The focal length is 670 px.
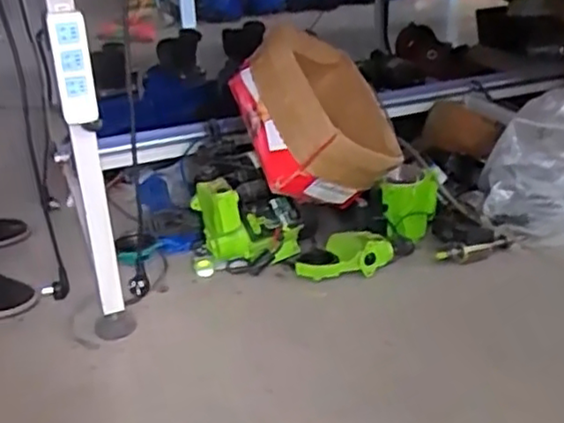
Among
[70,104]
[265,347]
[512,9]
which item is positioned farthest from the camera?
[512,9]

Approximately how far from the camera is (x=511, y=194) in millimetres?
1466

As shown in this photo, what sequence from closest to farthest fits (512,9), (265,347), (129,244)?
1. (265,347)
2. (129,244)
3. (512,9)

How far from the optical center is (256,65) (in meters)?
1.338

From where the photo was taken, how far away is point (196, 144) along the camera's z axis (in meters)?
1.642

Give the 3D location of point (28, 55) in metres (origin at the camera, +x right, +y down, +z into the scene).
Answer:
(-0.714, -0.438, 1.906)

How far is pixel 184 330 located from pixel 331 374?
13.03 inches

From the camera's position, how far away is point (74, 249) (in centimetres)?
149.9

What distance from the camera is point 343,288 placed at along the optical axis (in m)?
1.372

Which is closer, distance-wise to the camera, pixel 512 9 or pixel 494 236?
pixel 494 236

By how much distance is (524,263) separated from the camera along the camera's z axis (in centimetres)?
139.1

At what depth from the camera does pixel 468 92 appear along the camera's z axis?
1.792 meters

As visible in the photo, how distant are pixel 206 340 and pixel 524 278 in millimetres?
637

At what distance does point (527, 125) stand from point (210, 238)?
728 mm

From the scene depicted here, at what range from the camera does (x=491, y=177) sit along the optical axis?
58.50 inches

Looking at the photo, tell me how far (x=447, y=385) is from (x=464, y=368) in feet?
0.177

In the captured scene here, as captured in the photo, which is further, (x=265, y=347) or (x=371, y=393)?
(x=265, y=347)

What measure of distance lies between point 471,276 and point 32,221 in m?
0.977

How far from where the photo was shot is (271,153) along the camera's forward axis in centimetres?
134.9

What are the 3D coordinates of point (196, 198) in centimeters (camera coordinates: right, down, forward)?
(-17.8, -2.7, 141.3)

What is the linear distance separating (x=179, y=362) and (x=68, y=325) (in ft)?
0.777

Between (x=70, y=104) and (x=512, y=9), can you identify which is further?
(x=512, y=9)

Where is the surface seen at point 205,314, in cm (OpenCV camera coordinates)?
(-15.3, 20.5, 135.1)
